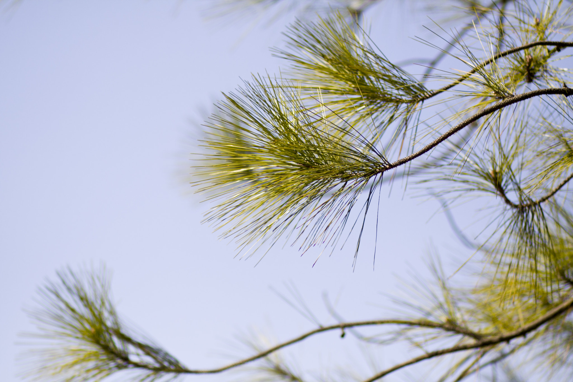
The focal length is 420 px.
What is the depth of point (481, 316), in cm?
68.7
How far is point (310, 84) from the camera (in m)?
0.49
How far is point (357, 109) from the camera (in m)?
0.49
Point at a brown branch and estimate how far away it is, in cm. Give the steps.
Location: (303, 337)
Edges: (108, 351), (478, 334)
Span in pixels = sqrt((478 - 108)^2 + (351 - 334)^2) = 370 px
Actual span ≈ 48.0 cm
Depth = focal length * actual span / span in pixels = 420 * 48.0 / 370 = 54.5 cm
